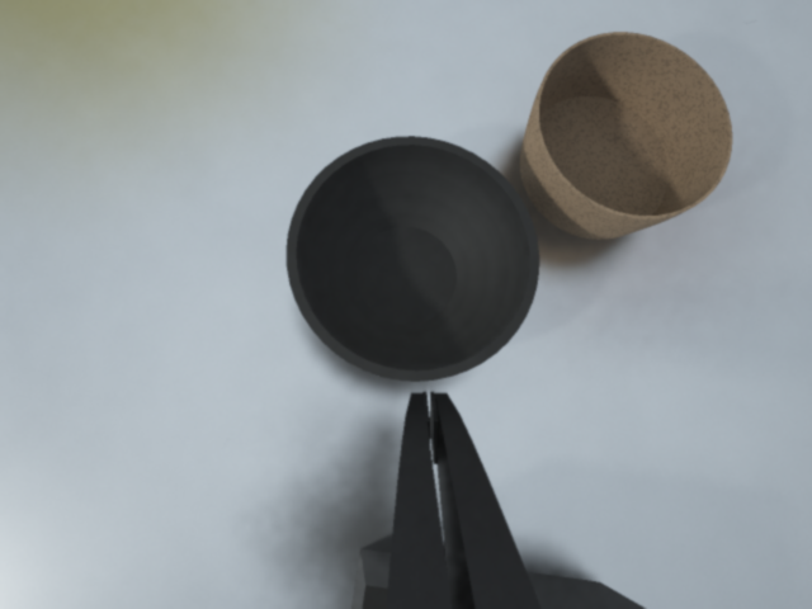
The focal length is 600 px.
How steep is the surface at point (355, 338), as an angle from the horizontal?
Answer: 49 degrees
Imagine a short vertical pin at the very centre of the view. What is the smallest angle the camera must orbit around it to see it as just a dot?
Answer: 13 degrees
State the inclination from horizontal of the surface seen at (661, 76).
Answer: 83 degrees
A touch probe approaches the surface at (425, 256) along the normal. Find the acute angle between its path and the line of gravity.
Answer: 0 degrees
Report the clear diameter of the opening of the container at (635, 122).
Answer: 7 cm
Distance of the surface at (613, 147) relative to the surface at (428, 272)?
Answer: 10 cm
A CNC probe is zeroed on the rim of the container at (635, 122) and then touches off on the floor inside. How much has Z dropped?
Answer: 4 cm
